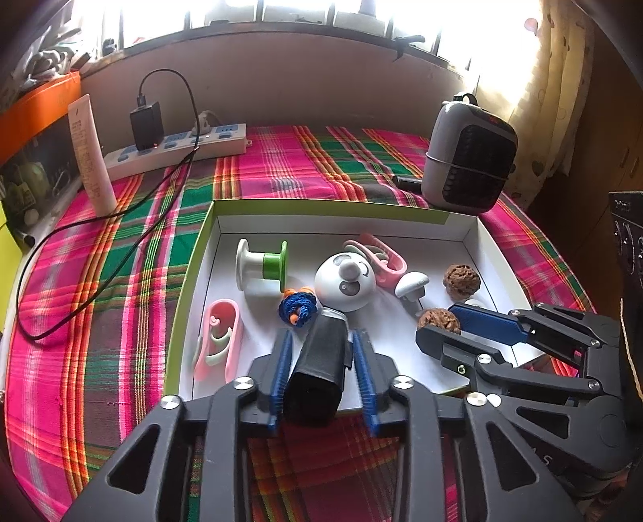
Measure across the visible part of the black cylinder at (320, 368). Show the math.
Physical span ≈ 2.0 cm
Edges: (296, 361), (345, 376)
Span in pixels = √((345 - 296)² + (376 - 361)²) = 51 px
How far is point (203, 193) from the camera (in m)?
0.235
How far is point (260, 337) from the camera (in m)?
0.146
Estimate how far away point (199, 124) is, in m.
0.283
